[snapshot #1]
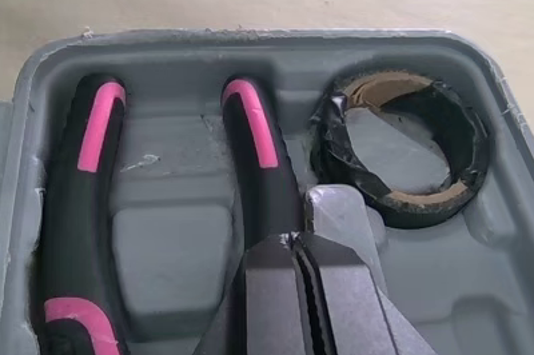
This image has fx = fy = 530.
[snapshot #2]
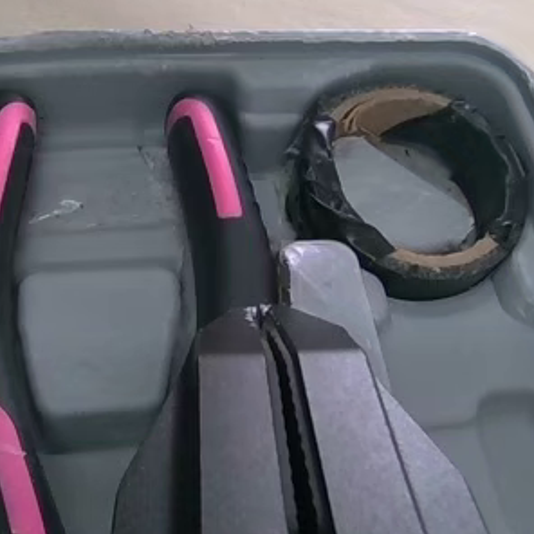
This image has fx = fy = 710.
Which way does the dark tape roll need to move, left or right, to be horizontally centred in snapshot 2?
left
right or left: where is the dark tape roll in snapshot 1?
right
